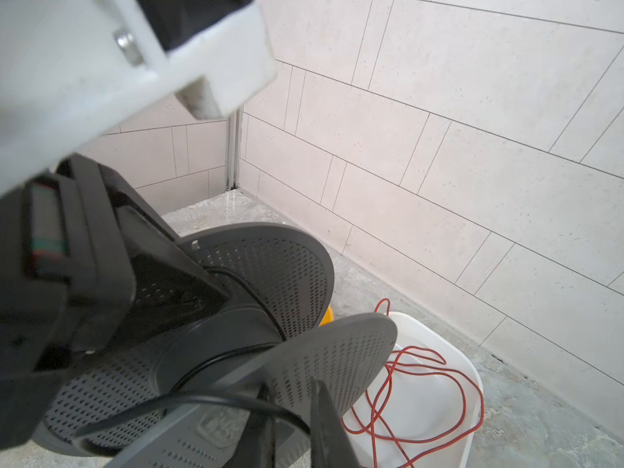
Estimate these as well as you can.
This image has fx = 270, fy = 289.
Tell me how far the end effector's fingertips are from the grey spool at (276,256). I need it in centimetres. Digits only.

8.1

